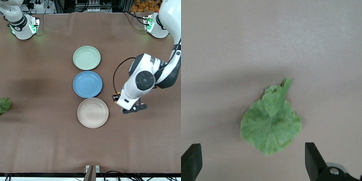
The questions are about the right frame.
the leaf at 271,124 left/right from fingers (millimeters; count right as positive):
25
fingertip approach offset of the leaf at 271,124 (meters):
0.171
